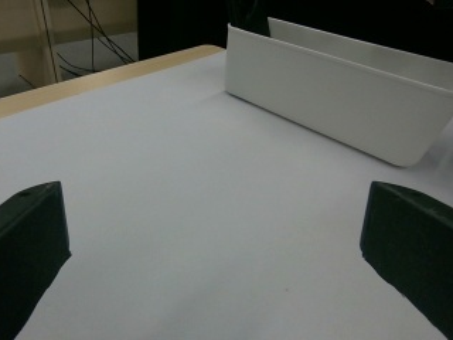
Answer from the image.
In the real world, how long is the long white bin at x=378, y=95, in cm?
About 26 centimeters.
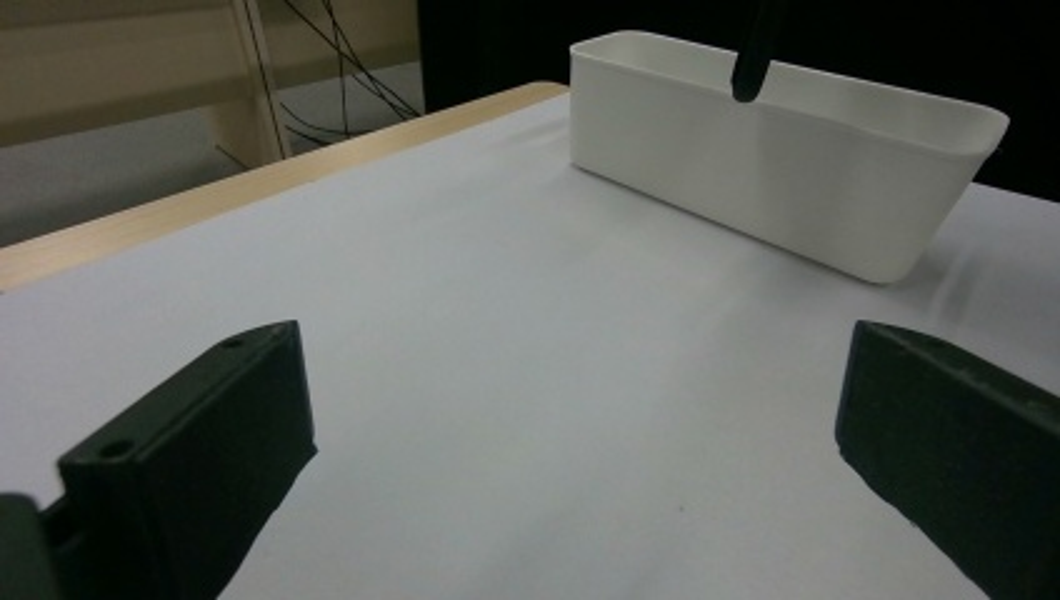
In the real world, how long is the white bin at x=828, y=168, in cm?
About 26 centimeters.
